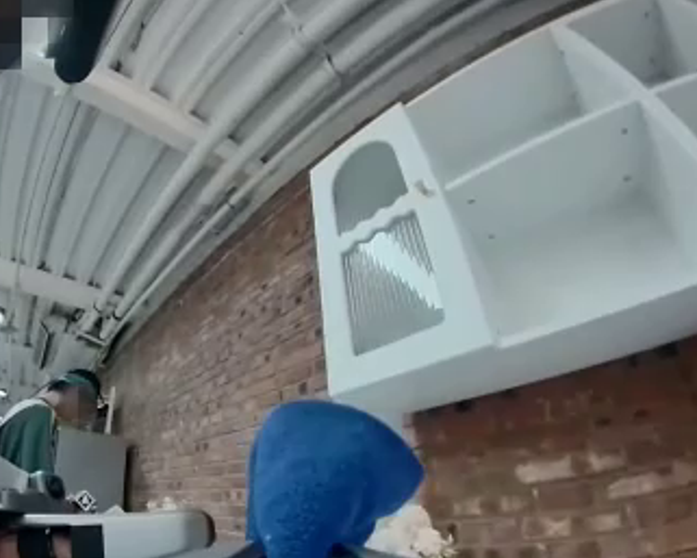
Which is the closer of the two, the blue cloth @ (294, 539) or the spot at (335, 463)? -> The blue cloth @ (294, 539).
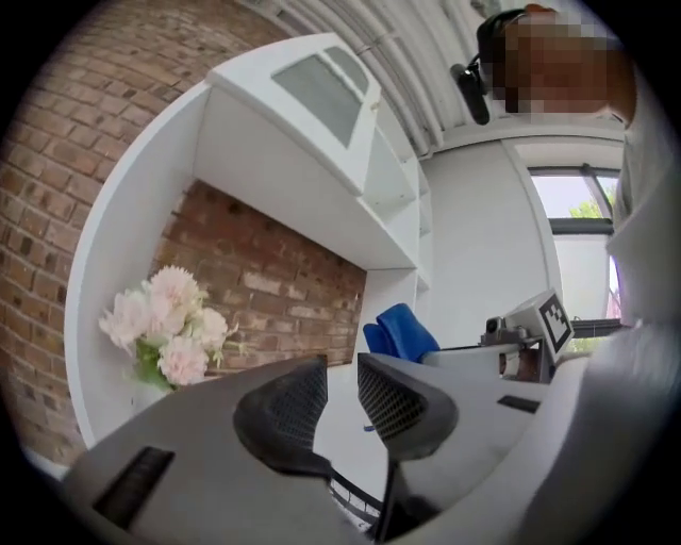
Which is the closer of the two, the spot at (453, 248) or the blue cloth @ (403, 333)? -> The blue cloth @ (403, 333).
